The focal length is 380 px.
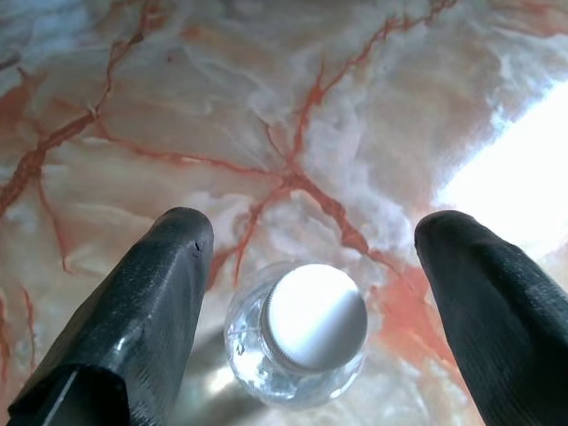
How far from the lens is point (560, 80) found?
1.083 ft

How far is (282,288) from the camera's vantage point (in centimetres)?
10.3

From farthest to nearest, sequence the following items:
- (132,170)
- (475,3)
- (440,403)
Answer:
(475,3), (132,170), (440,403)

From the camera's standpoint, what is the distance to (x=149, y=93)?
28.0cm

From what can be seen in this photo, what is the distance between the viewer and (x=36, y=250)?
0.753ft

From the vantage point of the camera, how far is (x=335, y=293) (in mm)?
103

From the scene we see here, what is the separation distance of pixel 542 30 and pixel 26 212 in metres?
0.46

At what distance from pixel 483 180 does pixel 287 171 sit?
0.15m

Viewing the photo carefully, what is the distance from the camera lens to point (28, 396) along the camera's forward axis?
0.176 feet

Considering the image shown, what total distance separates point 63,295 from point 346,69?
26.0cm

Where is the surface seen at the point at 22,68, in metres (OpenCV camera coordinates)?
(-0.192, -0.107, 0.278)

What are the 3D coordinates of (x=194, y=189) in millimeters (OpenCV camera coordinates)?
(-60, -16, 254)

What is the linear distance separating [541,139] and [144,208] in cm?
31.3

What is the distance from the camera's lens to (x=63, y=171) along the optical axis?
0.25 metres

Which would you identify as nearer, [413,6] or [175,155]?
[175,155]

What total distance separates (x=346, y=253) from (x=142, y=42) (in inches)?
9.01

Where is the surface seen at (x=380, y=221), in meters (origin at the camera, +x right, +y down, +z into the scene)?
(0.067, 0.006, 0.259)

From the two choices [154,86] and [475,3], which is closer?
[154,86]

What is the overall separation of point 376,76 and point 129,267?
0.944 feet

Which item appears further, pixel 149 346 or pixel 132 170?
pixel 132 170

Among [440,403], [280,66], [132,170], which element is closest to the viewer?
[440,403]

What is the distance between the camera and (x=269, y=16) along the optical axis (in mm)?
321

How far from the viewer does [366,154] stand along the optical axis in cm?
27.8
